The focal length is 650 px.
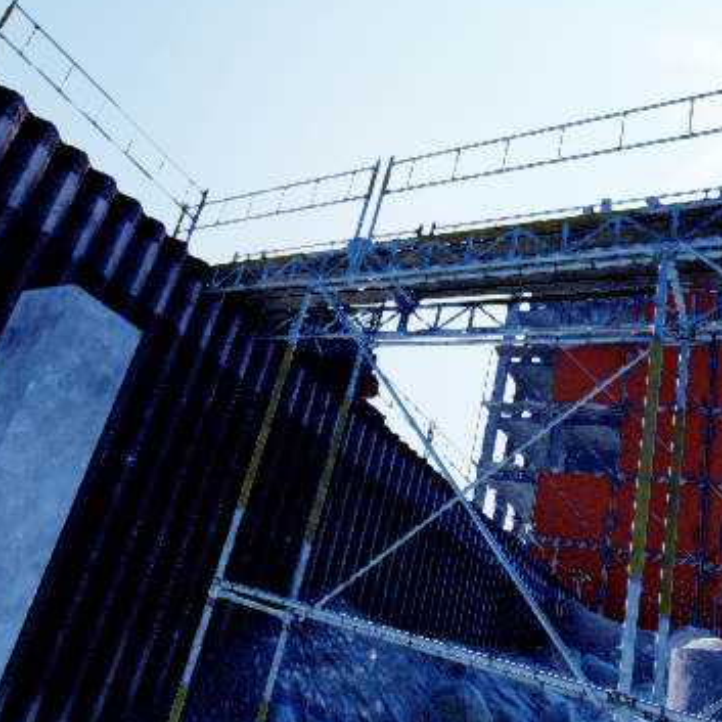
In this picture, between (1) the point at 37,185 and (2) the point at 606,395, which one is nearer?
(1) the point at 37,185

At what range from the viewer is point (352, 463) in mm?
13557

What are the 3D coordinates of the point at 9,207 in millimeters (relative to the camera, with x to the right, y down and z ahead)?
(-4113, -1793, 7123)

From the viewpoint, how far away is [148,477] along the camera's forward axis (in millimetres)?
8912

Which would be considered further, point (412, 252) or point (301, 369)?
point (301, 369)

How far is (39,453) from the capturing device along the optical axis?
12.0 ft

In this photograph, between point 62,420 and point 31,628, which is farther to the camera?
point 31,628

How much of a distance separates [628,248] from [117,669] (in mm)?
8140

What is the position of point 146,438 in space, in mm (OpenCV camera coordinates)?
(-3121, 1114, 9041)

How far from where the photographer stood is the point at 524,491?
4336 cm

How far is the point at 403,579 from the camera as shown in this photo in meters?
15.6

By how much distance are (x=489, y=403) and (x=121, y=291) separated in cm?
3600

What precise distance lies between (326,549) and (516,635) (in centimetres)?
1203

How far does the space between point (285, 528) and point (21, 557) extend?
27.5 ft

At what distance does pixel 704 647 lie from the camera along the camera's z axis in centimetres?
743

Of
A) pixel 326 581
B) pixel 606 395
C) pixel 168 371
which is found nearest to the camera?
pixel 168 371

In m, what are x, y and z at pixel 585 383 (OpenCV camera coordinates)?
(12.72, 1.32, 40.53)

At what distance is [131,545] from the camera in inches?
341

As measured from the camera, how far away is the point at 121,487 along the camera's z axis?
8489 mm

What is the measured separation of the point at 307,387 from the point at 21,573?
29.0 feet

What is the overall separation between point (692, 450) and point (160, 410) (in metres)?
33.5

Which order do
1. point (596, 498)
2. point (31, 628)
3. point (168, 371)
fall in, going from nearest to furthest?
point (31, 628) → point (168, 371) → point (596, 498)

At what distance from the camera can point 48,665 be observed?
24.6 ft
